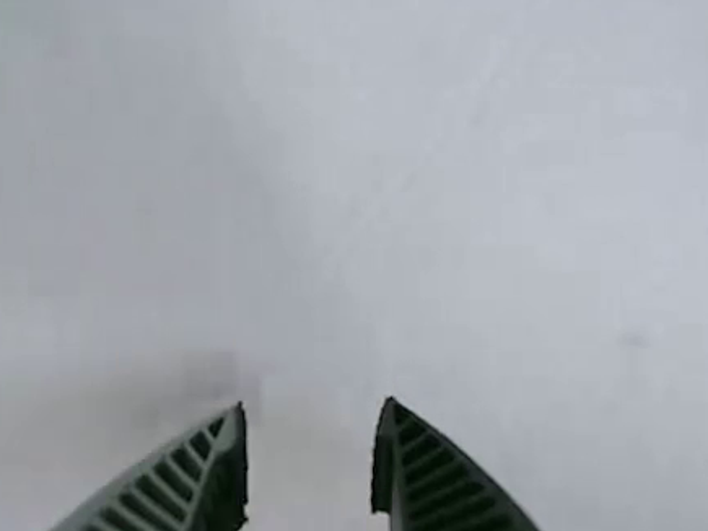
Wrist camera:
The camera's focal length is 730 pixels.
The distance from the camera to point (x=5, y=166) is 142 mm.
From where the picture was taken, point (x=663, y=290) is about 173 mm away.
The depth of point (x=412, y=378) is 161 mm.
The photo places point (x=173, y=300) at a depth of 150 mm.
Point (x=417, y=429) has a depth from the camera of 122 mm.
